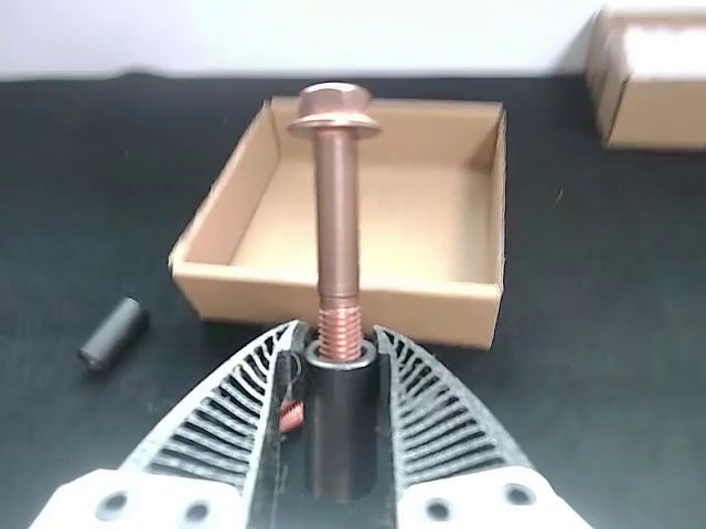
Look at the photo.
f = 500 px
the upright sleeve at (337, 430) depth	0.117 metres
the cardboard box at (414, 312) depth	0.244 metres
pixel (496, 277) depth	0.245 metres
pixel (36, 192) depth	0.415 metres
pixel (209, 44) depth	0.493 metres
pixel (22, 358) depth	0.293 metres
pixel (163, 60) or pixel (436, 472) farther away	pixel (163, 60)
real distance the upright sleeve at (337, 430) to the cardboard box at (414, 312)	0.133 metres
